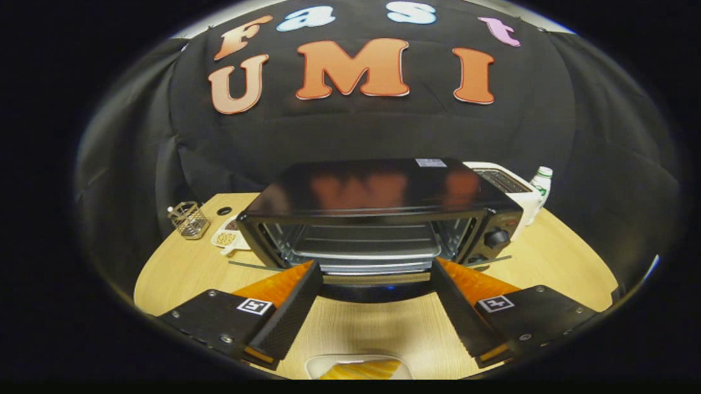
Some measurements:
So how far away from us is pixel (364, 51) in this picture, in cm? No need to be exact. 53 cm
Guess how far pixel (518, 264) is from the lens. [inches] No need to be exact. 13 in
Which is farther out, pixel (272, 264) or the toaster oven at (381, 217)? pixel (272, 264)
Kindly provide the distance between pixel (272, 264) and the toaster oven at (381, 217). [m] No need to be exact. 0.20 m
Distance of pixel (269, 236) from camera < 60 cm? yes
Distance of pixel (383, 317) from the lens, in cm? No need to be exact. 28 cm
